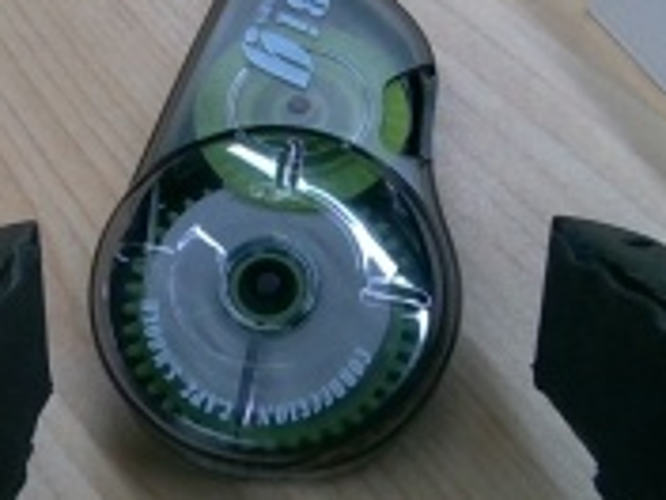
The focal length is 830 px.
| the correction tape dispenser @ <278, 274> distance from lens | 10.9 centimeters |
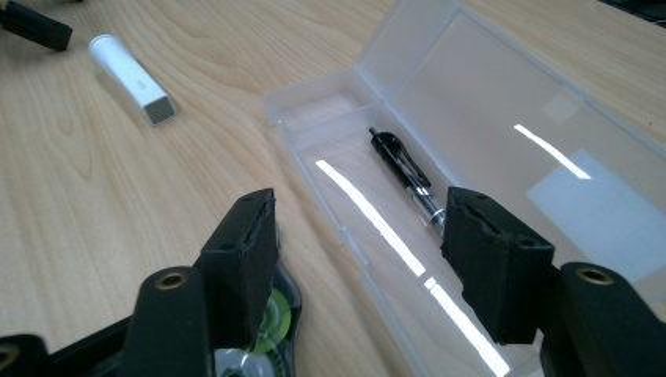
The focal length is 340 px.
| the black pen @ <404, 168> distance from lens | 21.2 centimeters |
